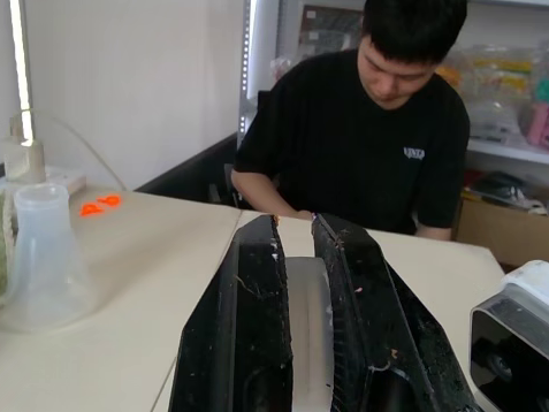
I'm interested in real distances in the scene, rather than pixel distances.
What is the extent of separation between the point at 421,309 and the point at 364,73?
2.828 feet

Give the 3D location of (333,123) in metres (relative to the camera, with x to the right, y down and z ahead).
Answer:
(0.125, -0.177, 0.980)

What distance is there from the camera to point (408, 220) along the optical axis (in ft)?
3.576

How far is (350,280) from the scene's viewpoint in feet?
0.243

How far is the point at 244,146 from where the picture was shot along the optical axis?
40.81 inches

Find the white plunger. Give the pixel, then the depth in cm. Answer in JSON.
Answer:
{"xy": [307, 351], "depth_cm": 7.9}

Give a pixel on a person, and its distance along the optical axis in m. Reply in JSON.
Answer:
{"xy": [373, 139], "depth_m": 0.982}

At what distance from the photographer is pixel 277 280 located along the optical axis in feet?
0.238

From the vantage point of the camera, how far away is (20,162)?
649 millimetres

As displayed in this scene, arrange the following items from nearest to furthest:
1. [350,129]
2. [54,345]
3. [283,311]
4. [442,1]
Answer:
[283,311] < [54,345] < [442,1] < [350,129]

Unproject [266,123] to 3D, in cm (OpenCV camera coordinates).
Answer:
(-1.9, -18.1, 99.5)

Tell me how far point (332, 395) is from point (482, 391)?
101mm

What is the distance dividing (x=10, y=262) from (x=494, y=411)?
435mm

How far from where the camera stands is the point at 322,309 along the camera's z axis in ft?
0.272

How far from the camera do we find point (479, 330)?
143 millimetres

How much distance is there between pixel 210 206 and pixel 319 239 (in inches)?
26.05

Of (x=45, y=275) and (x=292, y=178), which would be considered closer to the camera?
(x=45, y=275)

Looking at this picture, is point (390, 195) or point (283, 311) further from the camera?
point (390, 195)

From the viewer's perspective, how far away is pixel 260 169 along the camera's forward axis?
1036 mm
